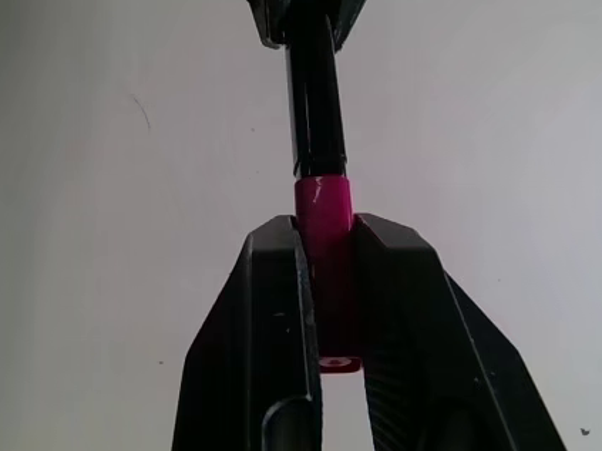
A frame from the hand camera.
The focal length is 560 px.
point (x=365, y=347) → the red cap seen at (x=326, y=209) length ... 0.9 in.
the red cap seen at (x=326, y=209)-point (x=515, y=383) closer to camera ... Point (x=515, y=383).
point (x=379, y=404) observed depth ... 3.2 in.
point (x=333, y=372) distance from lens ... 3.8 in.
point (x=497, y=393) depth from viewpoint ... 2.5 in.
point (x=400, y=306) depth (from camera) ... 2.8 in.
